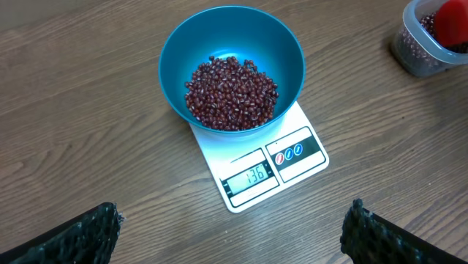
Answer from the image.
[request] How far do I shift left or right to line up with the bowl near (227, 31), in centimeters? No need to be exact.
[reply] 1 cm left
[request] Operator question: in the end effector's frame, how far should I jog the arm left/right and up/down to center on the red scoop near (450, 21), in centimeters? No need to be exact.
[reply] 31 cm right, 7 cm up
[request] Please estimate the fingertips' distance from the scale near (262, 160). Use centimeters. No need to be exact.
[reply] roughly 23 cm
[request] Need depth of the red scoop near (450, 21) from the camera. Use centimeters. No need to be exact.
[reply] roughly 34 cm
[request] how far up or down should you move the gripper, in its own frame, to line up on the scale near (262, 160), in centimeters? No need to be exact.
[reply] 10 cm down
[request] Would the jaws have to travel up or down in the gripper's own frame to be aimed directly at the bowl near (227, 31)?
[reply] up
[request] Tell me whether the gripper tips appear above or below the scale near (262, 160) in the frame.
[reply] below
